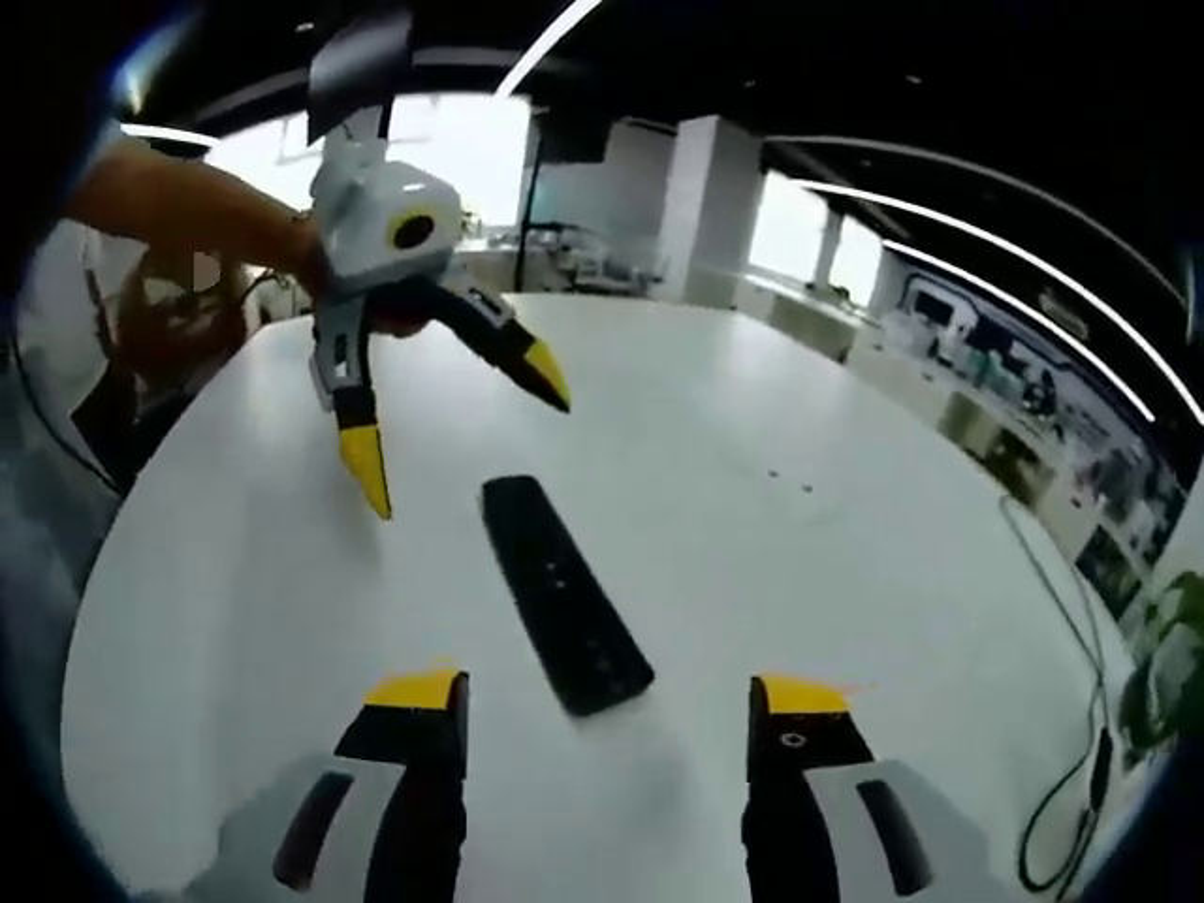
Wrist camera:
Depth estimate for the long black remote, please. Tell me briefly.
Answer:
Maybe 6.0 inches.
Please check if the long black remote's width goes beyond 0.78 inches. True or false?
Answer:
true
